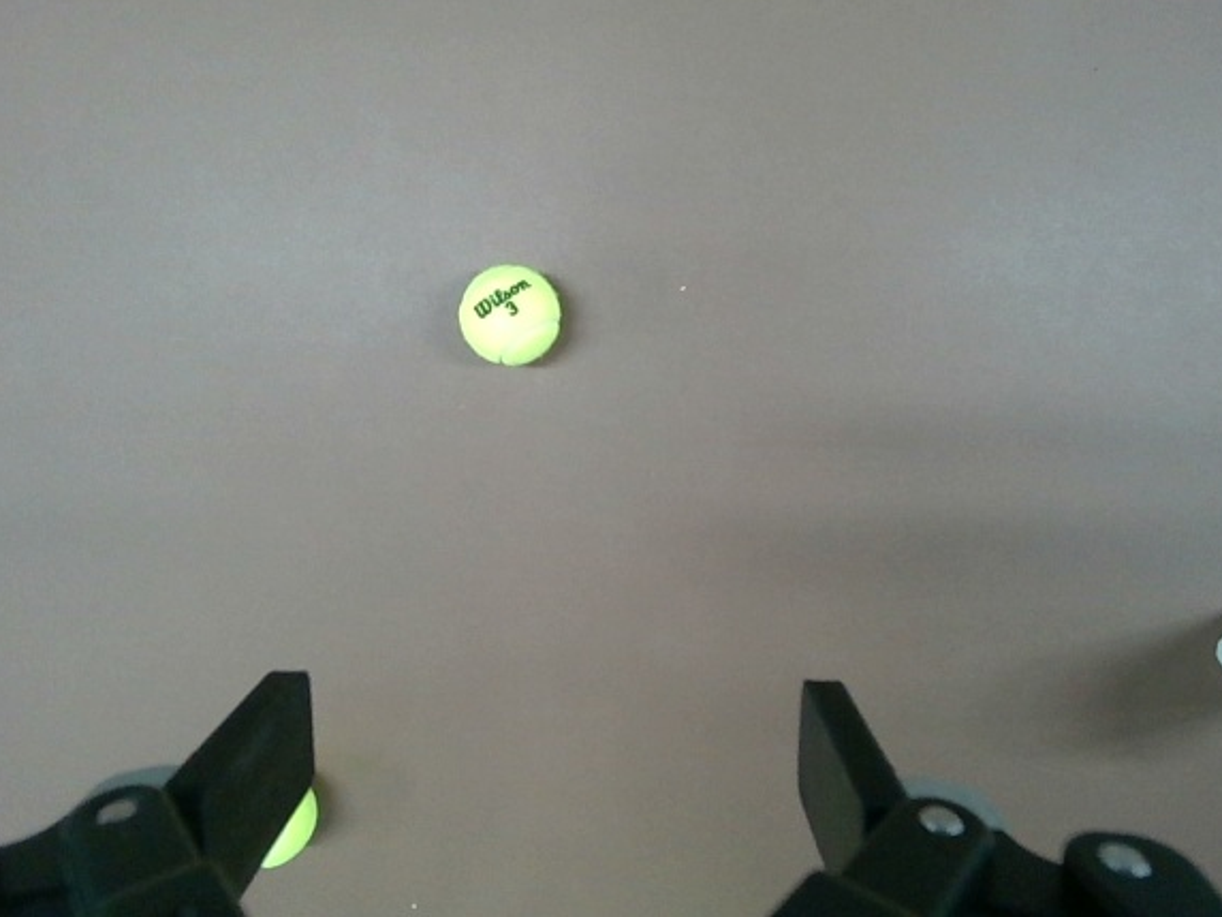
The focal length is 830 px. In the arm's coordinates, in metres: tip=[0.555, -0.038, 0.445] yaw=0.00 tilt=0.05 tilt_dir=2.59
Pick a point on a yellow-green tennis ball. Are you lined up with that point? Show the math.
Yellow-green tennis ball: at (509, 308)
Going straight down, the gripper lands at: (622, 459)
Error right in the image ≈ -0.070 m
Error up in the image ≈ 0.108 m
Image right, in the arm's axes = (cos(yaw), sin(yaw)) = (cos(0.00), sin(0.00)) = (1.000, 0.000)
Image up, in the arm's axes = (-sin(yaw), cos(yaw)) = (0.000, 1.000)
Move = error right · image right + error up · image up = -0.070 · (1.000, 0.000) + 0.108 · (0.000, 1.000) = (-0.070, 0.108) m
New position = tip + move = (0.555, -0.038) + (-0.070, 0.108) = (0.485, 0.070) m
Length of the move = √((-0.070)² + 0.108²) = 0.129 m
Lined up (within 0.02 m)? 0.129 ≥ 0.02, so no
